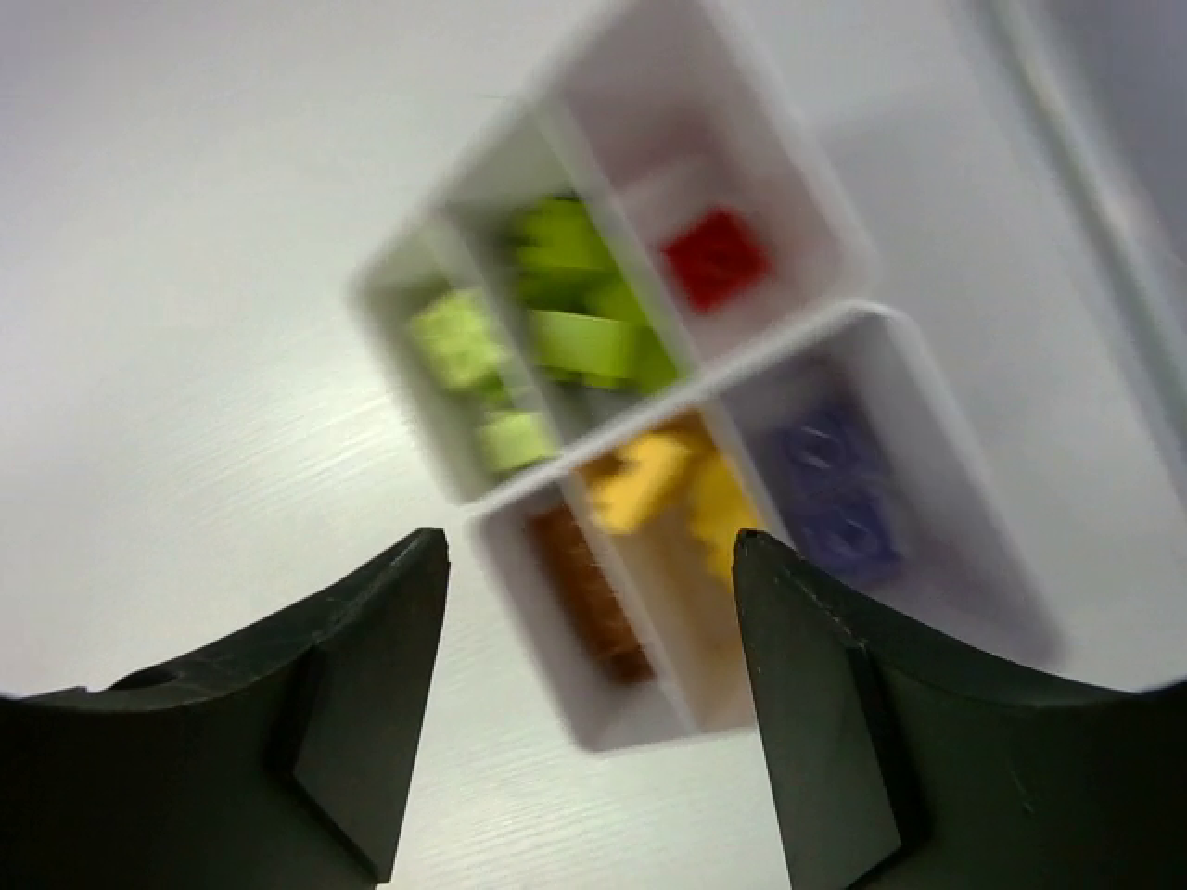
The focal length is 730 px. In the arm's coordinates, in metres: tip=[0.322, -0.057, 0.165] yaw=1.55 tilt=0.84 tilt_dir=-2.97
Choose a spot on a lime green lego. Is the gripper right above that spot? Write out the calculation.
Lime green lego: at (459, 347)
Going straight down, the gripper lands at: (637, 506)
Error right in the picture ~ -0.075 m
Error up in the picture ~ 0.052 m
Picture right, in the arm's axes = (cos(yaw), sin(yaw)) = (cos(1.55), sin(1.55)) = (0.021, 1.000)
Picture up, in the arm's axes = (-sin(yaw), cos(yaw)) = (-1.000, 0.021)
Move = error right * picture right + error up * picture up = -0.075 * (0.021, 1.000) + 0.052 * (-1.000, 0.021) = (-0.054, -0.074) m
Target = tip + move = (0.322, -0.057) + (-0.054, -0.074) = (0.268, -0.131) m
Length of the move = sqrt((-0.054)**2 + (-0.074)**2) = 0.092 m
Lined up (within 0.02 m)? 0.092 >= 0.02, so no
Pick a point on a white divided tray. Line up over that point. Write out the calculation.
White divided tray: at (653, 125)
Going straight down, the gripper lands at: (637, 506)
Error right in the picture ~ 0.000 m
Error up in the picture ~ 0.124 m
Picture right, in the arm's axes = (cos(yaw), sin(yaw)) = (cos(1.55), sin(1.55)) = (0.021, 1.000)
Picture up, in the arm's axes = (-sin(yaw), cos(yaw)) = (-1.000, 0.021)
Move = error right * picture right + error up * picture up = 0.000 * (0.021, 1.000) + 0.124 * (-1.000, 0.021) = (-0.124, 0.003) m
Target = tip + move = (0.322, -0.057) + (-0.124, 0.003) = (0.198, -0.054) m
Length of the move = sqrt((-0.124)**2 + 0.003**2) = 0.124 m
Lined up already (within 0.02 m)? 0.124 >= 0.02, so no
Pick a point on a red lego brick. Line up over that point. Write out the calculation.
Red lego brick: at (714, 260)
Going straight down, the gripper lands at: (637, 506)
Error right in the picture ~ 0.019 m
Error up in the picture ~ 0.085 m
Picture right, in the arm's axes = (cos(yaw), sin(yaw)) = (cos(1.55), sin(1.55)) = (0.021, 1.000)
Picture up, in the arm's axes = (-sin(yaw), cos(yaw)) = (-1.000, 0.021)
Move = error right * picture right + error up * picture up = 0.019 * (0.021, 1.000) + 0.085 * (-1.000, 0.021) = (-0.085, 0.021) m
Target = tip + move = (0.322, -0.057) + (-0.085, 0.021) = (0.237, -0.036) m
Length of the move = sqrt((-0.085)**2 + 0.021**2) = 0.088 m
Lined up already (within 0.02 m)? 0.088 >= 0.02, so no
